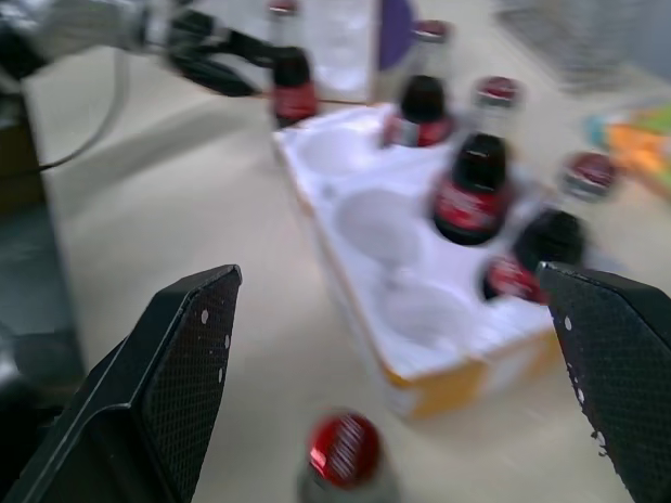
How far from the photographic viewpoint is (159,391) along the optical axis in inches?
2.39

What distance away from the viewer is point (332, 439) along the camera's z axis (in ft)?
0.507

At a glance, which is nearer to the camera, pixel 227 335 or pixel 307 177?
pixel 227 335

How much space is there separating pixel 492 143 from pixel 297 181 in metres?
0.151

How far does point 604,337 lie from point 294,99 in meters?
0.399

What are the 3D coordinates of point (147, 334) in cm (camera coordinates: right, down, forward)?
(-2.9, 1.3, 6.6)

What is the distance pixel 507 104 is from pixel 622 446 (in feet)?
0.773

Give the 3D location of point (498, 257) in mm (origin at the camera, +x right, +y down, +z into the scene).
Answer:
(106, 4, 280)

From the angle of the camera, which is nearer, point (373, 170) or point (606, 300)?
point (606, 300)

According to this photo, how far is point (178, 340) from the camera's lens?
2.61 inches

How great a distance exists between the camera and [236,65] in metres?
0.422

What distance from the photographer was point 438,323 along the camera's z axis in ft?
0.896

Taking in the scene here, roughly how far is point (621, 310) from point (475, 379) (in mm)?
224

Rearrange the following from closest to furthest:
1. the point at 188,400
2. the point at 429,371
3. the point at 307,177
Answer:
the point at 188,400, the point at 429,371, the point at 307,177

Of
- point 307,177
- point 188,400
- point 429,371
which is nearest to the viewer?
point 188,400

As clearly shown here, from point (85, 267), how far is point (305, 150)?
0.246m

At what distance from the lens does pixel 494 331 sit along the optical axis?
0.842 feet

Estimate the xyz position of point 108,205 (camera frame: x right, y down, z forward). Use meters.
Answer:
(-0.250, -0.051, 0.464)

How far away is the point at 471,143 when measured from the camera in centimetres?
28.5

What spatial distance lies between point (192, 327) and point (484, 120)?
253 mm

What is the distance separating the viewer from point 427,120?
1.184ft

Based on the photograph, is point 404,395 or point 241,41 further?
point 241,41

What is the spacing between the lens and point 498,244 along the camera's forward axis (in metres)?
0.321
